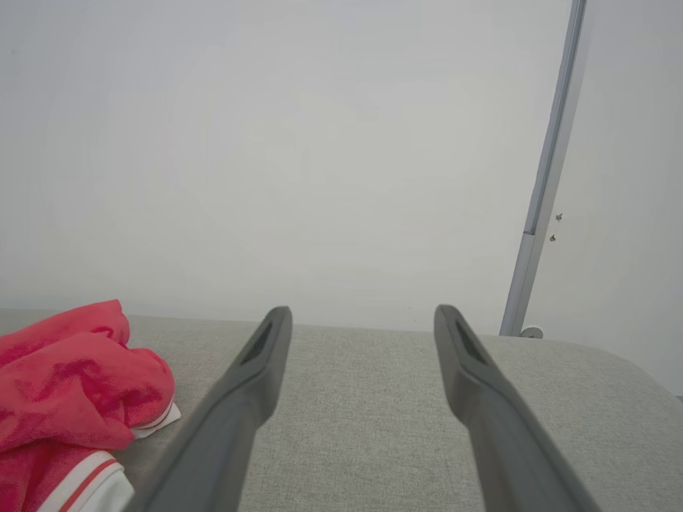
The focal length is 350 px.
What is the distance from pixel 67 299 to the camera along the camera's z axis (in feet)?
2.051

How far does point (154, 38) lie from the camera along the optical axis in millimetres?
479

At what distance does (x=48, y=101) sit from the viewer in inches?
20.03

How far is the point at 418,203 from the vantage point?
1.808ft

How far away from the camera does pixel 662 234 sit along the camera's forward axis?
0.598m

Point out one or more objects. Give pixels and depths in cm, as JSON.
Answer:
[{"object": "garment", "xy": [35, 399], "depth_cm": 18.6}]

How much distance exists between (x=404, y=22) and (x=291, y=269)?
1.312 ft

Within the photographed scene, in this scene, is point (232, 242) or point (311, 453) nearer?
point (311, 453)

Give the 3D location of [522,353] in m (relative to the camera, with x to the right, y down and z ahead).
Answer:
(0.218, 0.118, 0.416)

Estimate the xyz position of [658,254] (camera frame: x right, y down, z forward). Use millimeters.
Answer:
(581, -2, 611)

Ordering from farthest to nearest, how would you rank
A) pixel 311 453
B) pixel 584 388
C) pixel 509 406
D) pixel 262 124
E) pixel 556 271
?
pixel 556 271, pixel 262 124, pixel 584 388, pixel 311 453, pixel 509 406

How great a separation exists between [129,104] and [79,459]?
48.2cm

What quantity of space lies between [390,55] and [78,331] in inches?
18.72

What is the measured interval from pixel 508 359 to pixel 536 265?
29.8 centimetres

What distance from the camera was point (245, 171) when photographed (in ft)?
1.773

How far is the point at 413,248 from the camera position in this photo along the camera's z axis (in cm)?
57.7

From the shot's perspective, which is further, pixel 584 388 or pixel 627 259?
pixel 627 259

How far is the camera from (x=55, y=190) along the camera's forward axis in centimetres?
55.7
